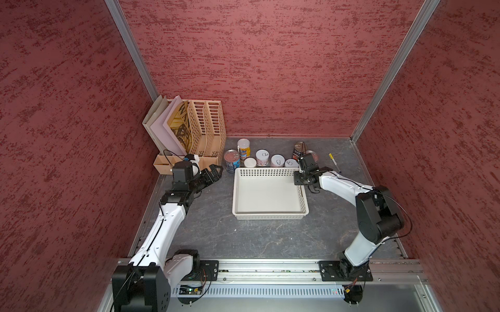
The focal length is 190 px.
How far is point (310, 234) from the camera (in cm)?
85.1
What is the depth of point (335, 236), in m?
0.851
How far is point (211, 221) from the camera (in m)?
0.885
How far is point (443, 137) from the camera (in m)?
0.679
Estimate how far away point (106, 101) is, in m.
0.704
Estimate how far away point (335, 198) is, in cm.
96.6
